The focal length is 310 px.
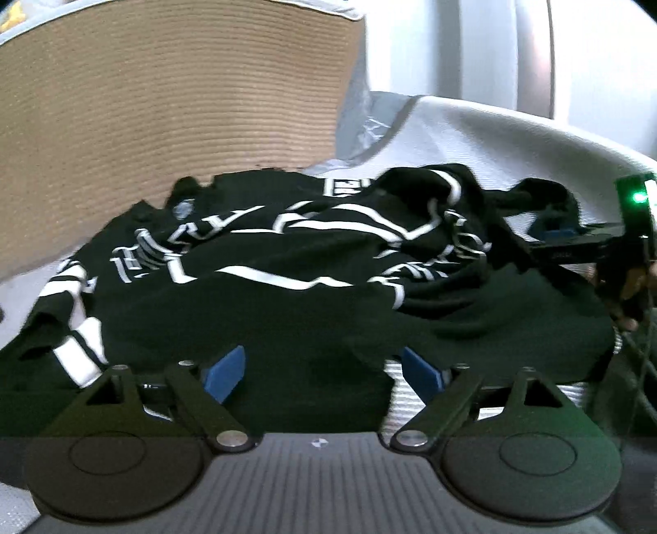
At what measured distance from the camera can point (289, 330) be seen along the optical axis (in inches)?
7.38

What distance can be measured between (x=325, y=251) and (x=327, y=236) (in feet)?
0.045

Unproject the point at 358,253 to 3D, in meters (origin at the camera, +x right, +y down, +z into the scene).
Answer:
(0.025, -0.019, 0.235)

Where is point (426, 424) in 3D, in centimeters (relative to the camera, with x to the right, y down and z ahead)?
(2.4, 3.5, 6.5)

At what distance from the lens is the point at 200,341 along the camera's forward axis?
0.184 m

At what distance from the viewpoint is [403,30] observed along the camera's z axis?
2.376 ft

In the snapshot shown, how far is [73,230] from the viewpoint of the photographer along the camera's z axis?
34.1cm

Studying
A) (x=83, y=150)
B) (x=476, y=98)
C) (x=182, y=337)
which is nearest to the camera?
(x=182, y=337)

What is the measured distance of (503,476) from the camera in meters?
0.043

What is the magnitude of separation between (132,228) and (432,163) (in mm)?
477

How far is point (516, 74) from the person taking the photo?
22.29 inches

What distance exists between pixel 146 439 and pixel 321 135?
1.876ft

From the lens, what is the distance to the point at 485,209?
26.3 centimetres

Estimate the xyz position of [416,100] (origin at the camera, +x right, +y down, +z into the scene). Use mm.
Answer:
(186, -366, 539)

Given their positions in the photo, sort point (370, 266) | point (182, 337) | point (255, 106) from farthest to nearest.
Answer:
point (255, 106)
point (370, 266)
point (182, 337)

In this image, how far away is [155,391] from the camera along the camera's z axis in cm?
8.1

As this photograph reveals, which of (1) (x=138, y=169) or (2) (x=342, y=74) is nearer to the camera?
(1) (x=138, y=169)

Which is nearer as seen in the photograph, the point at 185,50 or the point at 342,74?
the point at 185,50

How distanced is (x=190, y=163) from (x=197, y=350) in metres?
0.357

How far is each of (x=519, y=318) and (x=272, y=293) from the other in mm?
174

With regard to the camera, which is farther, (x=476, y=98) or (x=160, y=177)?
(x=476, y=98)

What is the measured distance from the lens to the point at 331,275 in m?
0.220

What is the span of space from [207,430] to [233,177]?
0.430 metres
